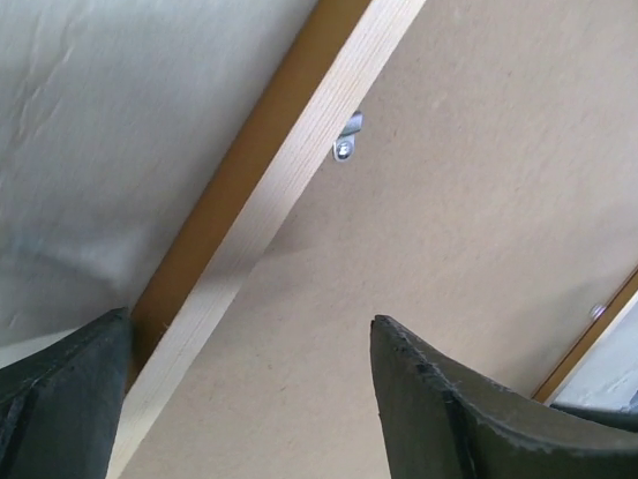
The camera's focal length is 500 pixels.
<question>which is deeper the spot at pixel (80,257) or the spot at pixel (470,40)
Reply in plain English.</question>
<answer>The spot at pixel (470,40) is more distant.</answer>
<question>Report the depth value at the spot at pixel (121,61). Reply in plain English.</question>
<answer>Around 113 mm.</answer>
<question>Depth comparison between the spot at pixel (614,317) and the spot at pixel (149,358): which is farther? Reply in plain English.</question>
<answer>The spot at pixel (614,317) lies farther out.</answer>
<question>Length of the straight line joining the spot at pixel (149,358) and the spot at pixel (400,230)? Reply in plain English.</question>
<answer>Just about 110 mm.</answer>
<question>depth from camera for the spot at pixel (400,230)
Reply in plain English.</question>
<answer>Its depth is about 203 mm.</answer>
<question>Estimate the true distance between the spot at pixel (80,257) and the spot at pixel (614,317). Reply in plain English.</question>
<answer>roughly 382 mm</answer>
